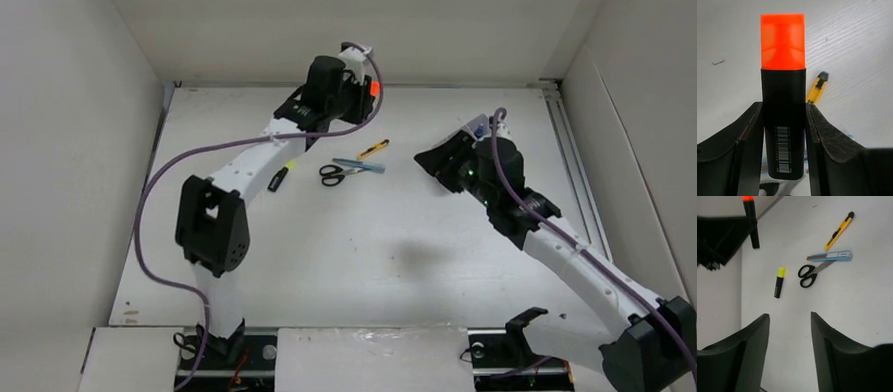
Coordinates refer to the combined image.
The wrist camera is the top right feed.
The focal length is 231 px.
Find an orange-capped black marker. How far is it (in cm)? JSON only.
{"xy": [781, 86], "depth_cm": 13.2}
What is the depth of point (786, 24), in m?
0.127
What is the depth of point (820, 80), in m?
0.295
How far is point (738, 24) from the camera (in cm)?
30.8
